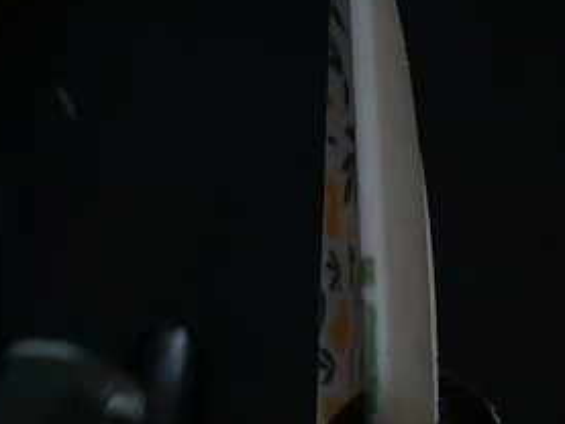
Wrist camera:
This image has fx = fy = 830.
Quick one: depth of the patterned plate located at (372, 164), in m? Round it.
approx. 0.08 metres
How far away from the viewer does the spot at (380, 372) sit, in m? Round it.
approx. 0.08 metres
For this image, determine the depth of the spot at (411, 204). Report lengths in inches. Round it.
approx. 3 inches
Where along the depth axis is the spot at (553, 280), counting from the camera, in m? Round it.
approx. 0.61 metres
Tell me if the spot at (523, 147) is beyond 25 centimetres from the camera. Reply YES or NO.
YES
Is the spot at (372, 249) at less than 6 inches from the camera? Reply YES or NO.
YES
